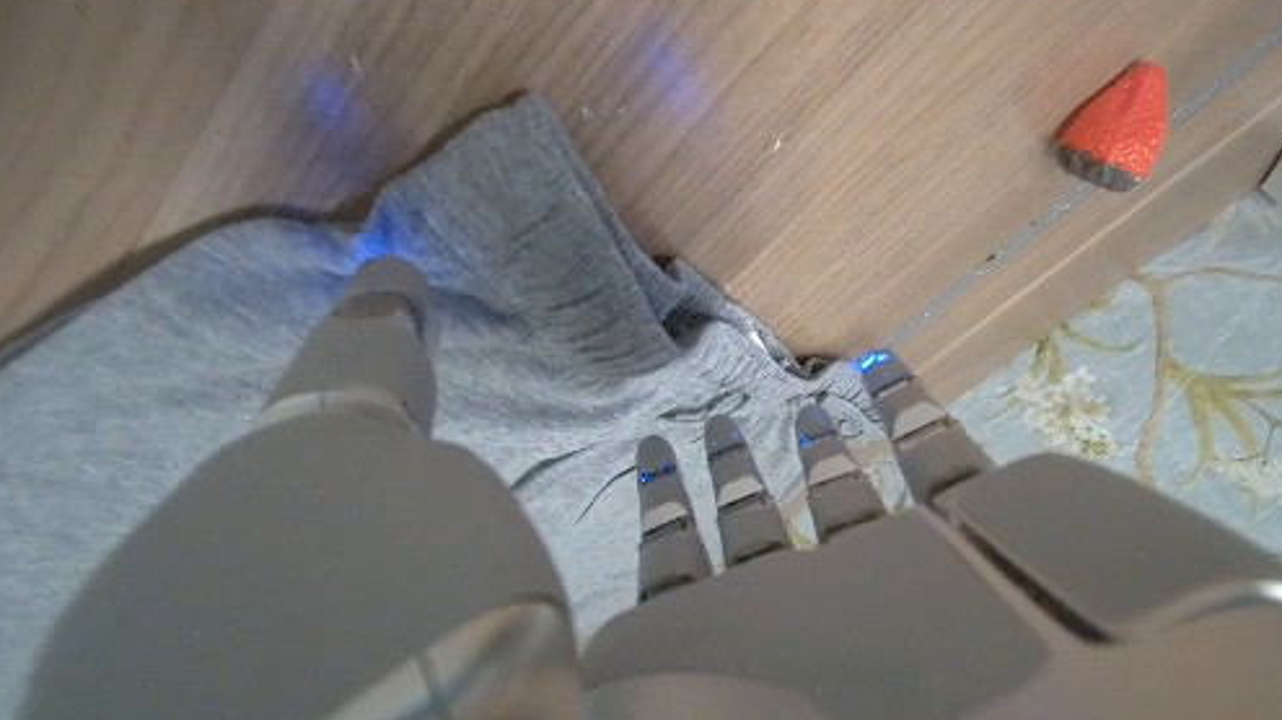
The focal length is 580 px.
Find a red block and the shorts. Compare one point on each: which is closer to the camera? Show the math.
Red block: pixel (1114, 120), depth ≈ 26.5 cm
Shorts: pixel (537, 332), depth ≈ 20.3 cm
Depths: 20.3 < 26.5
Closer to the camera: shorts
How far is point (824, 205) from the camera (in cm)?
24.3
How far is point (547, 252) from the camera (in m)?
0.18
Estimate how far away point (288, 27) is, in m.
0.12
